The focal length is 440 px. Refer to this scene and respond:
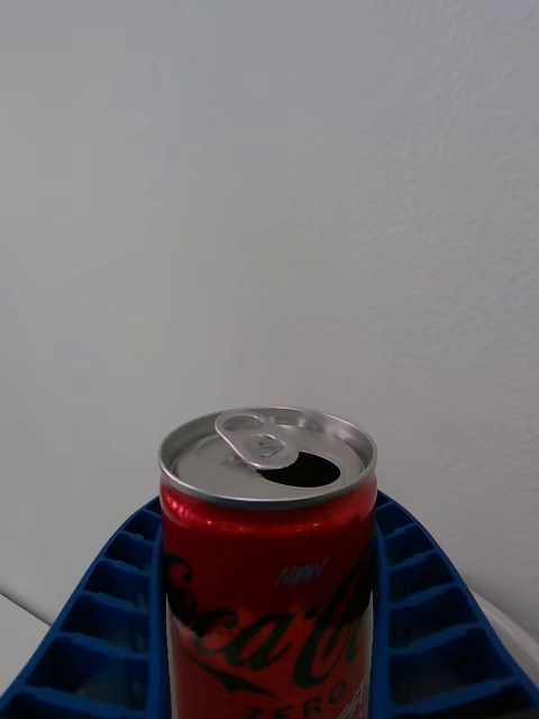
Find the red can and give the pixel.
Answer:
(267, 539)

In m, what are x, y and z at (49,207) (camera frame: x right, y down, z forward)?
(-0.156, -0.109, 0.312)

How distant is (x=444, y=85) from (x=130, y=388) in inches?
10.48

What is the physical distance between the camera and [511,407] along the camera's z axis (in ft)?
0.682

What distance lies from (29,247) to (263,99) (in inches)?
8.64

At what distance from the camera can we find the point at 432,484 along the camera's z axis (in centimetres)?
24.0

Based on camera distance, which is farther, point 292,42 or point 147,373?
point 147,373

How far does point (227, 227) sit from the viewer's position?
24.9 centimetres

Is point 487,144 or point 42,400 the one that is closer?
point 487,144

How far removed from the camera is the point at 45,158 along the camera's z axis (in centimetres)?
30.0

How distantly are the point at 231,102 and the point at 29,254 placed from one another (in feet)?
0.675

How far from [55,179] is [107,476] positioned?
9.38 inches

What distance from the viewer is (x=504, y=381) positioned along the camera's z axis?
0.675ft

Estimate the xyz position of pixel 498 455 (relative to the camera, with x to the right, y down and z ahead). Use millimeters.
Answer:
(115, 47, 218)

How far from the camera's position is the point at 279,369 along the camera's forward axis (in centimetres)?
26.2

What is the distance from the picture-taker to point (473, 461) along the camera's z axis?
22.5 cm

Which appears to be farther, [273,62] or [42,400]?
[42,400]

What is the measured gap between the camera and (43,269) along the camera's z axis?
33.6 cm
